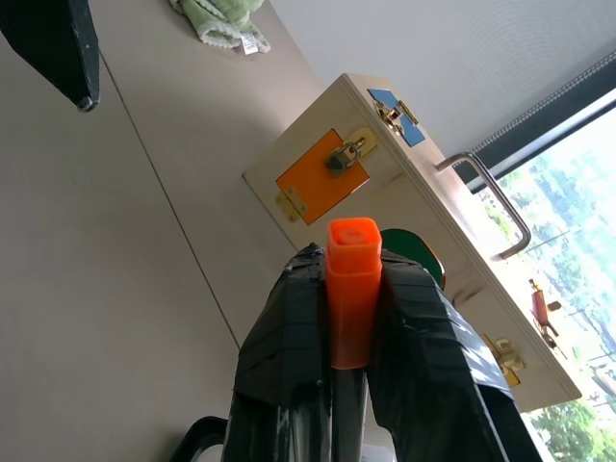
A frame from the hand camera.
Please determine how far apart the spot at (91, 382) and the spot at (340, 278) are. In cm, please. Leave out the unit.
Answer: 14.7
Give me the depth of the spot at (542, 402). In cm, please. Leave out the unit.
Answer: 27.3
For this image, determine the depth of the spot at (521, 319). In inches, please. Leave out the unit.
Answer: 10.3
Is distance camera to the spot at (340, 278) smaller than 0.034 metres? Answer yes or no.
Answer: No.
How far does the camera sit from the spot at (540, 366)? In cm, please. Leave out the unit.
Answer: 26.6
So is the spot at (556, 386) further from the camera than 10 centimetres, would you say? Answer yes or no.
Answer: Yes.
